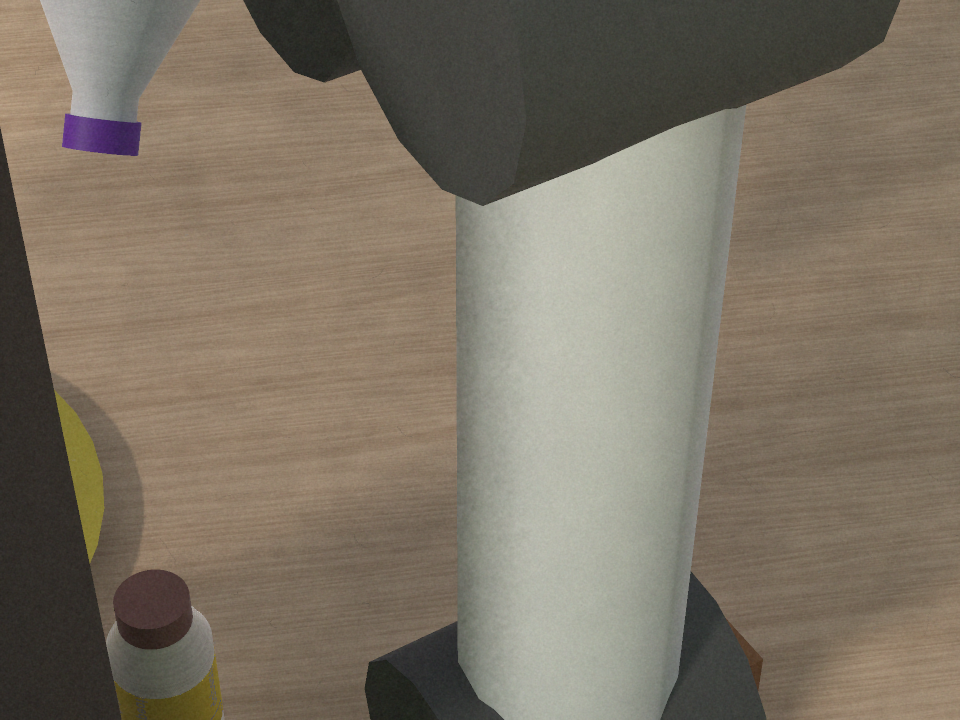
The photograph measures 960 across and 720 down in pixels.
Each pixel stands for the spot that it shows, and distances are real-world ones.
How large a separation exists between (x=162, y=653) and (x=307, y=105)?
451 millimetres

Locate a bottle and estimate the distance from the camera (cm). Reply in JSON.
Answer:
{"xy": [162, 652], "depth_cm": 83.2}

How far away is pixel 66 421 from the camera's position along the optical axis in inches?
39.44

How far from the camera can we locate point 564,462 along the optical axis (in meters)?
0.59

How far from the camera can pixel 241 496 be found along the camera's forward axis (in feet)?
3.25

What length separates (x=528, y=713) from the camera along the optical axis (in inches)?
26.64

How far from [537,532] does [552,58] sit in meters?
0.19

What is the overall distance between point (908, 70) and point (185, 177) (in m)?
0.42

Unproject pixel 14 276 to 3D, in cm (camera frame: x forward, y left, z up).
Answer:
(60.2, 13.3, 2.4)

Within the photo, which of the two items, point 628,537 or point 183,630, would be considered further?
point 183,630

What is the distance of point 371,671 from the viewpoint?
0.73m

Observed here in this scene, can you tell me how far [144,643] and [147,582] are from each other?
2.5 centimetres

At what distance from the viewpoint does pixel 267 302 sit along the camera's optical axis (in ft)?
3.56

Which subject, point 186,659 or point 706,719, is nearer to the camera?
point 706,719

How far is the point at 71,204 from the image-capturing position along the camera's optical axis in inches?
44.86

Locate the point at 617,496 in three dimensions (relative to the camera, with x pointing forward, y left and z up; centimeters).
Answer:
(59.9, -3.9, -3.9)

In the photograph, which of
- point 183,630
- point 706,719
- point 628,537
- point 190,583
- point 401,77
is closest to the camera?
point 401,77

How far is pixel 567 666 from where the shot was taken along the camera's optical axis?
654 millimetres
